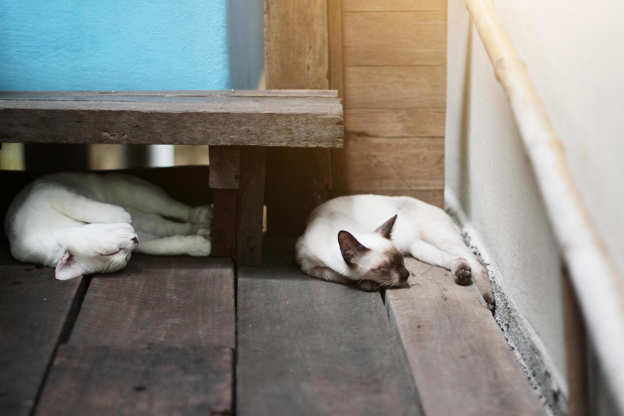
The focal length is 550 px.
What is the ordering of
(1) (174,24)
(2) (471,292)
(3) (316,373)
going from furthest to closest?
(1) (174,24)
(2) (471,292)
(3) (316,373)

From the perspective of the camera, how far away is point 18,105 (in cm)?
234

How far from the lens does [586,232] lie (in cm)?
123

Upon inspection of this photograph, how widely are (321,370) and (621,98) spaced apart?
1.16 metres

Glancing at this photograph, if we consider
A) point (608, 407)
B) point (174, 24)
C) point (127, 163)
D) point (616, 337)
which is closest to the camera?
point (616, 337)

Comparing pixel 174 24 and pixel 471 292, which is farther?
pixel 174 24

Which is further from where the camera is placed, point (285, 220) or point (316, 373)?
point (285, 220)

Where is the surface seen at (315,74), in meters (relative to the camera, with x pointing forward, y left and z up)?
(3.24, -0.02, 0.79)

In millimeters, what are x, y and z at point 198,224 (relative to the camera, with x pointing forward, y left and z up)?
(2945, 606, -90)

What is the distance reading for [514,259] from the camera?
2172mm

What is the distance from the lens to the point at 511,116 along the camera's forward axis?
2.15 meters

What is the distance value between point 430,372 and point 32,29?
2.87m

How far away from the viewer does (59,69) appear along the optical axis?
127 inches

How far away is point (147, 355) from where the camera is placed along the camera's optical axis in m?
1.77

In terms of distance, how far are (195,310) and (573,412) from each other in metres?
1.34

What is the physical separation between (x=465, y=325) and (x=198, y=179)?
77.9 inches

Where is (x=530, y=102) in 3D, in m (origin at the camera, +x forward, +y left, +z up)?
(1.54, -0.61, 0.29)

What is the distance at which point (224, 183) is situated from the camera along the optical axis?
8.12 feet

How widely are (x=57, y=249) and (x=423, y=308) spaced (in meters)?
1.57

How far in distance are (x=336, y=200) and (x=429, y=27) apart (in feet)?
3.87

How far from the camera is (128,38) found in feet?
10.6

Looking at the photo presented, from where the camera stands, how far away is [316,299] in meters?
2.35

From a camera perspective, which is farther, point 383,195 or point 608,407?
point 383,195
